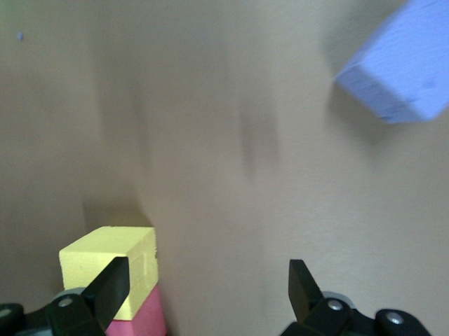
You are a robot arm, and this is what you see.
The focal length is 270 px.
left-right and up-down from the gripper axis to the blue block at x=398, y=73 (cm): right: 11.7; up: 12.2
the yellow block at x=85, y=258 sideways distance from gripper (cm): left: 9.9
axial distance tip to the blue block at x=398, y=73 (cm): 1.4
